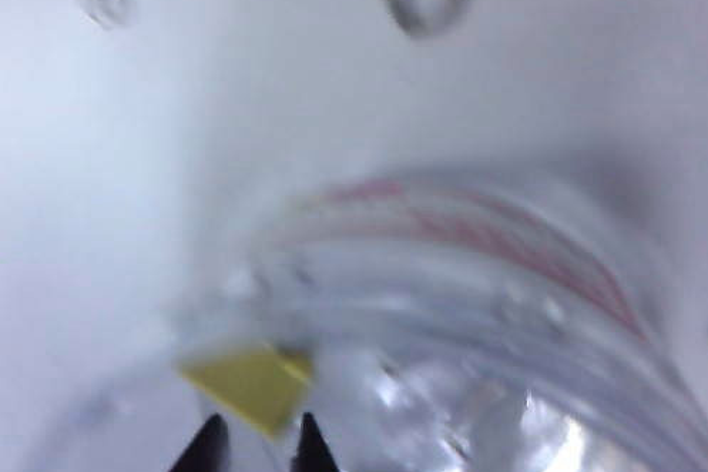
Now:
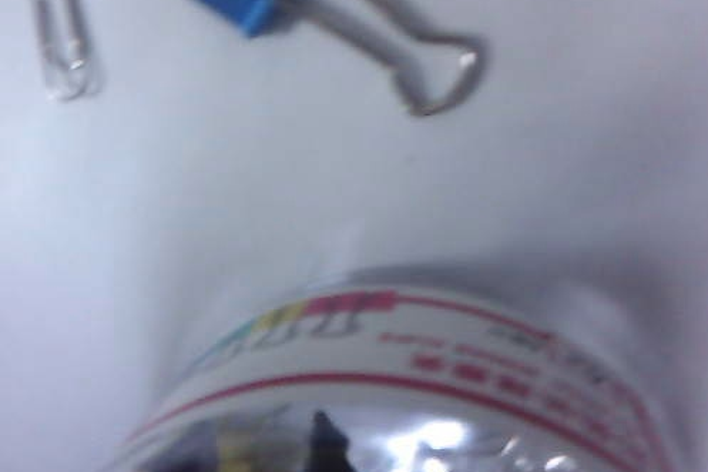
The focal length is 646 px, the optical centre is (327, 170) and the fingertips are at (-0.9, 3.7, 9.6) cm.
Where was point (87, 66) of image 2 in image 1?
out of view
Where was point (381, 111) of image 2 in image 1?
[379, 31]
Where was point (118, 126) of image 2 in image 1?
[149, 47]
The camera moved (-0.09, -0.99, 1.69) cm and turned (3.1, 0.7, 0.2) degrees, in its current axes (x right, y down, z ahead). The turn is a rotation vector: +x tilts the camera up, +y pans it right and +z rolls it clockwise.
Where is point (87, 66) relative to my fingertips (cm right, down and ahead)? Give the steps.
In image 1: out of view, so can't triangulate
Depth by eye ≈ 11.8 cm
Right of the camera = (x - centre x) · depth / focal length = (87 - 327) · 11.8 / 646 = -4.4 cm
Down from the camera = (y - centre y) · depth / focal length = (66 - 170) · 11.8 / 646 = -1.9 cm
From the fingertips = (right, down, depth) - fingertips = (-4.4, -1.9, 11.8) - (-0.9, 3.7, 9.6) = (-3.5, -5.6, 2.2) cm
Would the fingertips close on that exact spot? no
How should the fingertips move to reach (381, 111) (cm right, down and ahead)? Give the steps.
In image 1: (379, 31)
Lens distortion: small
Without the rotation = (379, 31) rotated by (-3.1, -0.7, -0.2) degrees = (370, 67)
Parallax in y = 67 - 111 = -44 px
Pixels from centre = 67 - 170 = -103 px
Depth = (focal length · move down - pixels from centre · move ahead) / parallax = (646 · (-0.99) - (-103) · 1.69) / (-44) = (-639.54 - (-174.07)) / (-44) = -465.47 / (-44) = 10.6 cm
Right of the camera = (x - centre x) · depth / focal length = (381 - 327) · 10.6 / 646 = 0.9 cm
Down from the camera = (y - centre y) · depth / focal length = (111 - 170) · 10.6 / 646 = -1.0 cm
From the fingertips = (right, down, depth) - fingertips = (0.9, -1.0, 10.6) - (-0.9, 3.7, 9.6) = (1.8, -4.7, 1.0) cm
Would the fingertips close on that exact spot? no
